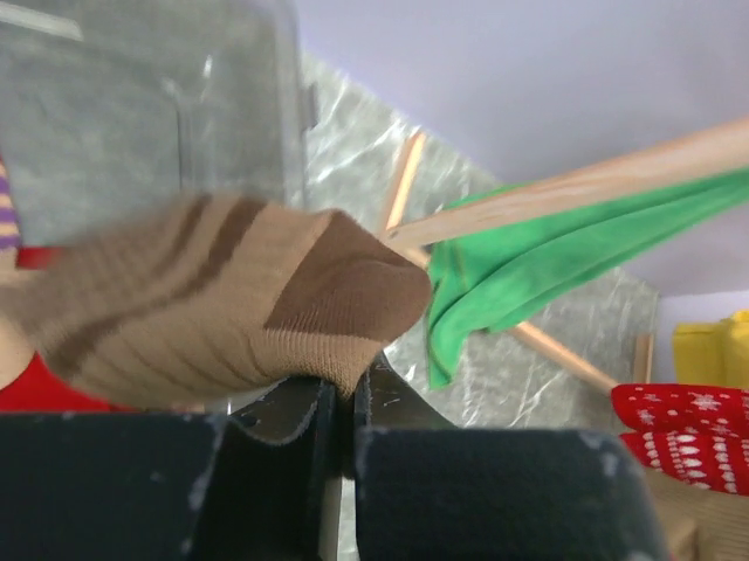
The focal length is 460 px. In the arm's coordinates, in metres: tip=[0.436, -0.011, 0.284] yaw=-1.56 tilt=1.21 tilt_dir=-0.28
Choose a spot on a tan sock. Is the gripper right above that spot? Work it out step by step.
Tan sock: at (284, 279)
Spot straight below the gripper: (164, 364)
Error right in the picture ≈ -0.024 m, ignoring height (the point only appears right of the landing spot because of the viewpoint)
Error up in the picture ≈ 0.016 m
Picture right, in the arm's axes = (cos(yaw), sin(yaw)) = (cos(-1.56), sin(-1.56)) = (0.011, -1.000)
Picture up, in the arm's axes = (-sin(yaw), cos(yaw)) = (1.000, 0.011)
Move = error right * picture right + error up * picture up = -0.024 * (0.011, -1.000) + 0.016 * (1.000, 0.011) = (0.016, 0.024) m
New position = tip + move = (0.436, -0.011) + (0.016, 0.024) = (0.452, 0.013) m
Length of the move = sqrt(0.016^2 + 0.024^2) = 0.029 m
Lined up (within 0.02 m)? 0.029 >= 0.02, so no
